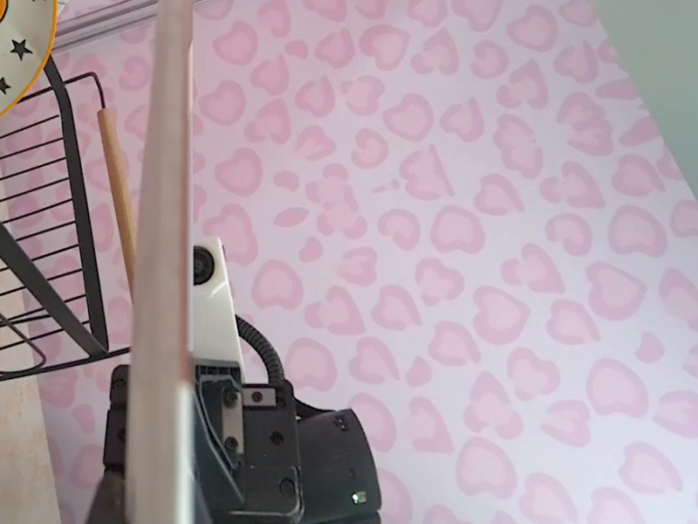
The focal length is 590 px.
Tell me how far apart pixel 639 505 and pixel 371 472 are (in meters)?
0.634

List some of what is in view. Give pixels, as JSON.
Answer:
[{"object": "pastel plate", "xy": [166, 243]}]

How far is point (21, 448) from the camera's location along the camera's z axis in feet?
2.020

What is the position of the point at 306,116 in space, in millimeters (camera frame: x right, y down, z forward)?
(-65, -208, 917)

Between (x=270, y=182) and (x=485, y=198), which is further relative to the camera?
(x=485, y=198)

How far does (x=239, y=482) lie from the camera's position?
290 millimetres

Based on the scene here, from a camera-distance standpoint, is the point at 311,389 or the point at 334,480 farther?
the point at 311,389

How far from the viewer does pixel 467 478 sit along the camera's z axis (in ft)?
2.899

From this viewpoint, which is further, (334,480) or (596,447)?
(596,447)

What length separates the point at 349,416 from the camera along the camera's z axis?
41.2 centimetres

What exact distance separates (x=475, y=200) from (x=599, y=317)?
0.203 metres

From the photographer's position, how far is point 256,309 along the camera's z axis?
85.9 cm

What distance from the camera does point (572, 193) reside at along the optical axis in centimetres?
97.7

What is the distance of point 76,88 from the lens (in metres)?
0.846

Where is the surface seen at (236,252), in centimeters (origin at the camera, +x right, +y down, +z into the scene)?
(-16.4, -1.1, 86.5)

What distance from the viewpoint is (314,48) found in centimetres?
93.4

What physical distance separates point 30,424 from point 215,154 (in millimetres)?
444

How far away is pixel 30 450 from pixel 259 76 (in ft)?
1.968
